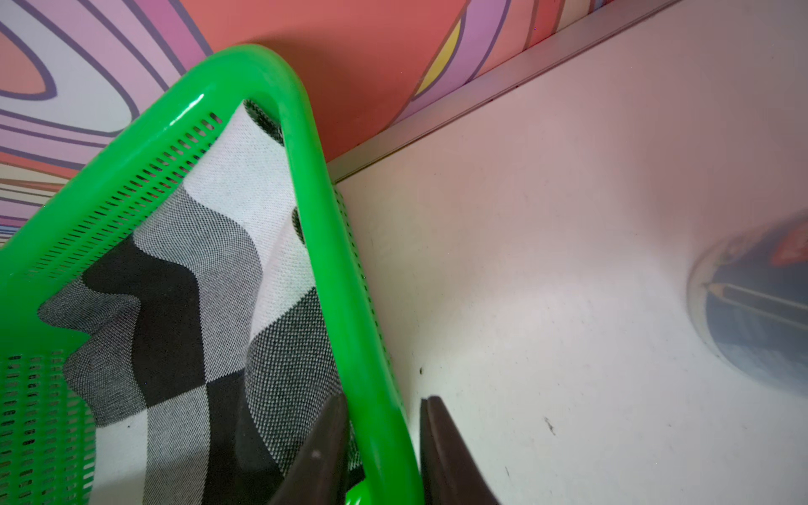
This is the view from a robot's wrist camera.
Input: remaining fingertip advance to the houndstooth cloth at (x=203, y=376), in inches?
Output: Approximately 3.2 inches.
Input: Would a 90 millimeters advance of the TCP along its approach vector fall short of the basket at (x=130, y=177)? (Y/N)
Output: Y.
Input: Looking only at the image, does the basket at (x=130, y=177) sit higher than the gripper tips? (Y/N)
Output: Y.
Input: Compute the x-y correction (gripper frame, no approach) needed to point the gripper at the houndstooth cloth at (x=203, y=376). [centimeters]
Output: Left 13.7 centimeters and down 7.8 centimeters.
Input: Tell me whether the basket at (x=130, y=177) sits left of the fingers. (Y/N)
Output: Y.
